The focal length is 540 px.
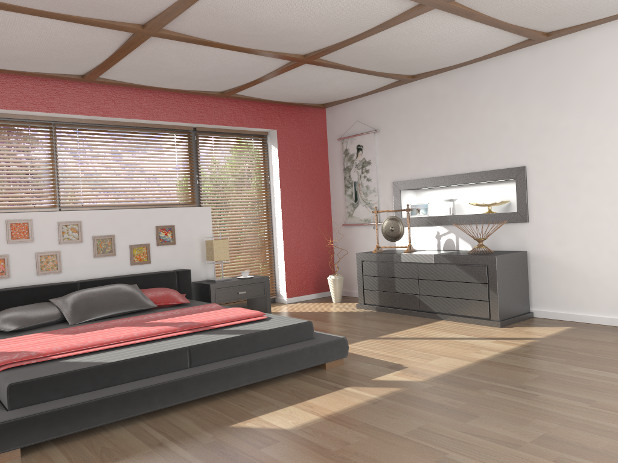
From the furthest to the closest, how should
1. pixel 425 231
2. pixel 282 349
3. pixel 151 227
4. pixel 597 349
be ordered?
pixel 425 231
pixel 151 227
pixel 597 349
pixel 282 349

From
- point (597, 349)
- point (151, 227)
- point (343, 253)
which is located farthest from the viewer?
point (343, 253)

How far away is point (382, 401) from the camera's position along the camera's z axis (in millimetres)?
2867

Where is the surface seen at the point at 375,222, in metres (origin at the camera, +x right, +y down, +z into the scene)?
(0.78, -0.10, 6.32)

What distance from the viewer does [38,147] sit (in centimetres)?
495

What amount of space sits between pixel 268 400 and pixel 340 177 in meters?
4.17

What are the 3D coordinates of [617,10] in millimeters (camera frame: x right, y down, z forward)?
(2178, -1564, 3783)

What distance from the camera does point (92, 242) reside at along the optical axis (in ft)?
16.3

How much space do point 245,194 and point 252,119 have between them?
0.88m

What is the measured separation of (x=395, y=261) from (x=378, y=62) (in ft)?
6.38

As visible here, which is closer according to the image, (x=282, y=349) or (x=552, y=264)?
(x=282, y=349)

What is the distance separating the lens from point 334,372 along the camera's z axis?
11.3ft

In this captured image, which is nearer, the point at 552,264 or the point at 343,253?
the point at 552,264

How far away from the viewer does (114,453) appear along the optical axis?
7.89 feet

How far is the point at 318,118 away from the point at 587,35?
3.28m

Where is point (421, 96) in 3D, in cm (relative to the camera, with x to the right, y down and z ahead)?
(120, -145, 571)

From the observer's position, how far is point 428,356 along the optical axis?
3.72m

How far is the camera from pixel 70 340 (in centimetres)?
318

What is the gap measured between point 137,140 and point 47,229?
1344 mm

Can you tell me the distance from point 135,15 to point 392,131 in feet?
10.9

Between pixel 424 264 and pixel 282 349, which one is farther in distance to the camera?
pixel 424 264

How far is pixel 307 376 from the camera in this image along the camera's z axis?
3410mm

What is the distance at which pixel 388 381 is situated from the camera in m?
3.20
